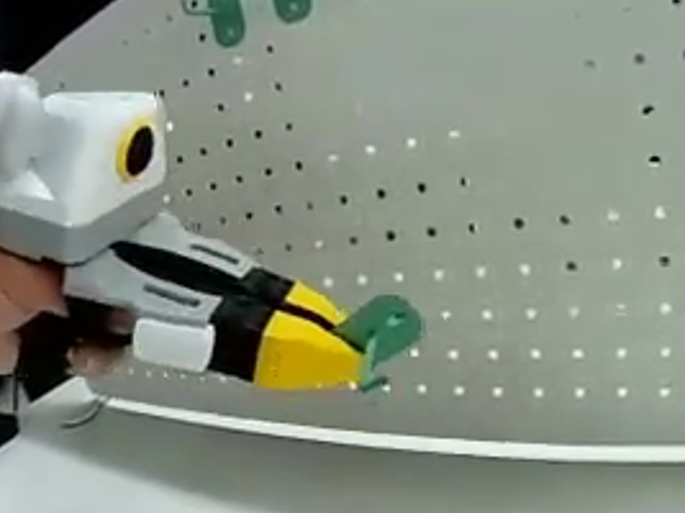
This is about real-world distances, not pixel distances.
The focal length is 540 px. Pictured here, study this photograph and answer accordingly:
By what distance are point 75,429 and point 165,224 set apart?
1.256 feet

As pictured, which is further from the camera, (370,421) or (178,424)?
(178,424)

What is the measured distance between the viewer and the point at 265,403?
425 millimetres

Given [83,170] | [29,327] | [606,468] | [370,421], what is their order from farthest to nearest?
[370,421] → [606,468] → [29,327] → [83,170]

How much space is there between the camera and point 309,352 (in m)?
0.213

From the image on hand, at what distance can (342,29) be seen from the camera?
296 mm

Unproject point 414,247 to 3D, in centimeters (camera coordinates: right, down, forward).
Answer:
(4.2, -0.6, 31.8)

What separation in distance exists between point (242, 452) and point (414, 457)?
5.72 inches

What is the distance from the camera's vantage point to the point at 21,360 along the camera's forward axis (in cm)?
23.9

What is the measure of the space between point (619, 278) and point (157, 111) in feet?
0.799

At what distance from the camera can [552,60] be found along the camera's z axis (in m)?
0.247

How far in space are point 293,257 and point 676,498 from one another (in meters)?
0.286

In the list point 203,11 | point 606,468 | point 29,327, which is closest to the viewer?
point 29,327

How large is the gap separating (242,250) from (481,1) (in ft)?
0.762

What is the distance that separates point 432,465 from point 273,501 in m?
0.111

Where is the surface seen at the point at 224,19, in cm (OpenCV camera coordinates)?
(-7.7, -15.9, 33.0)

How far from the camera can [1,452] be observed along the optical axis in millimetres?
495

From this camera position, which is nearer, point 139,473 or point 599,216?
point 599,216

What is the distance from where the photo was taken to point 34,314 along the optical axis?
0.709 ft

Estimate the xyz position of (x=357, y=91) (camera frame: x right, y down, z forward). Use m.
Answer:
(0.009, -0.096, 0.304)

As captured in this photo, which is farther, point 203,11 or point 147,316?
point 203,11

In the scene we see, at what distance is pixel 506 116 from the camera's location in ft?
0.879

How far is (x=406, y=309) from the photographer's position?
8.77 inches
